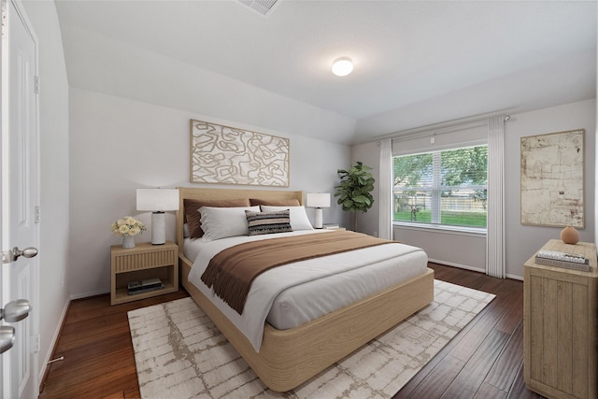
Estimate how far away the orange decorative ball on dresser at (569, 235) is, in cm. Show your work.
Edges: (560, 235), (579, 235)
Real size ~ 17.4 cm
Apparent size = 579 - 560 = 19 px
Focal length ~ 240 px
Distance = focal length * real size / apparent size = 240 * 17.4 / 19 = 219.8 cm
